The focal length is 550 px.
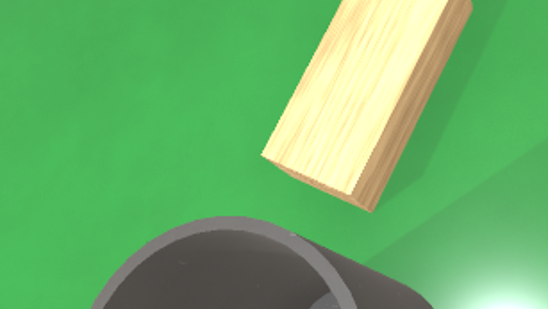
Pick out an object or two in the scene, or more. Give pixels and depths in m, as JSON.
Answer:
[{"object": "block", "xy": [372, 74], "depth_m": 0.208}]

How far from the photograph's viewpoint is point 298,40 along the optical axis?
263 millimetres

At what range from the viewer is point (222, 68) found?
27.7 cm

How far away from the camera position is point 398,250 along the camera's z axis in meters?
0.210

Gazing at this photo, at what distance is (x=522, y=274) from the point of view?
186mm

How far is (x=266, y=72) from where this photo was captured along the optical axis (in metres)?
0.265

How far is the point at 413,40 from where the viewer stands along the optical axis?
20.5cm

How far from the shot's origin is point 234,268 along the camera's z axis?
0.498 feet
